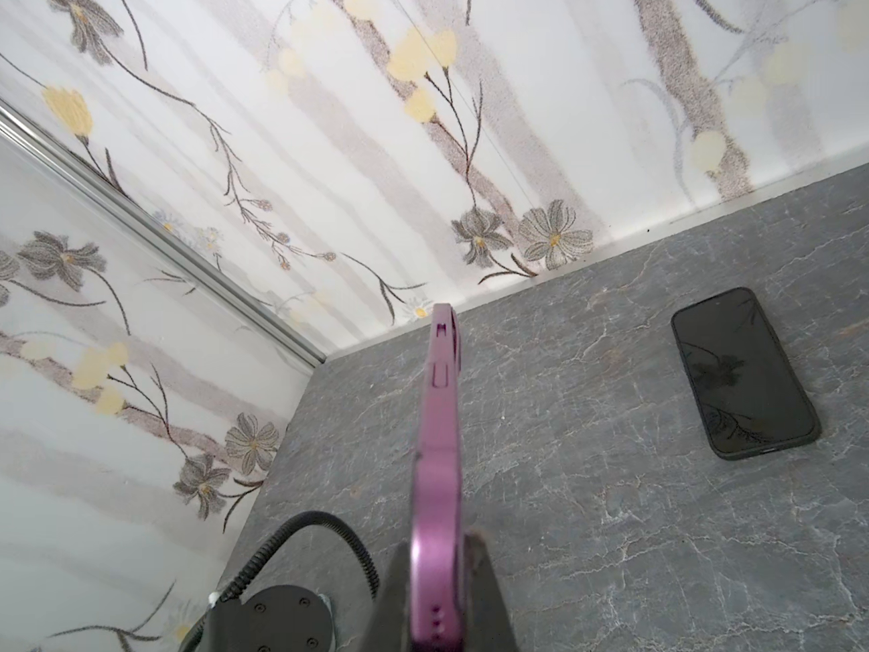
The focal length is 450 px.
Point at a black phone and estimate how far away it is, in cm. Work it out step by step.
Location: (744, 375)
Edge pixels: (717, 295), (771, 452)
Span in pixels = √((771 − 717)² + (452 − 295)²) = 166 px
Real span ≈ 14.5 cm
Distance = focal length × real span ÷ span in pixels = 450 × 14.5 ÷ 166 = 39.3 cm
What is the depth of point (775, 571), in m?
0.304
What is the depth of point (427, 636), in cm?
6.8
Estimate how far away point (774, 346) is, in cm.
37.9
